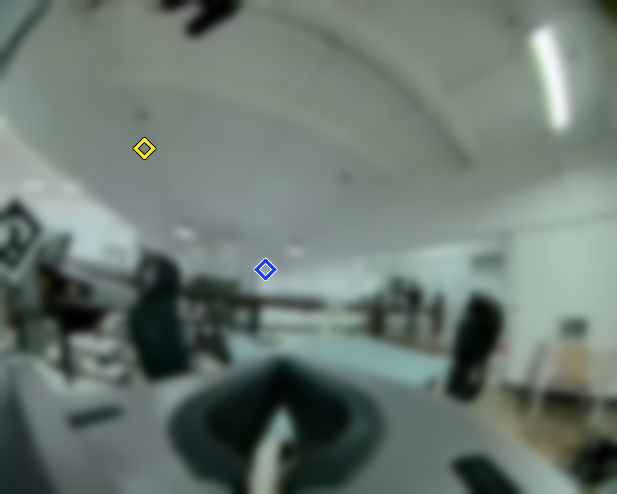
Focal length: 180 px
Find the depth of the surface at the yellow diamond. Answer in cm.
The surface at the yellow diamond sits about 231 cm away.

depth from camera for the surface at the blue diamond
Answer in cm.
I'd estimate 684 cm.

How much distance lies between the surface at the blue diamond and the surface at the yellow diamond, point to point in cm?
Close to 550 cm.

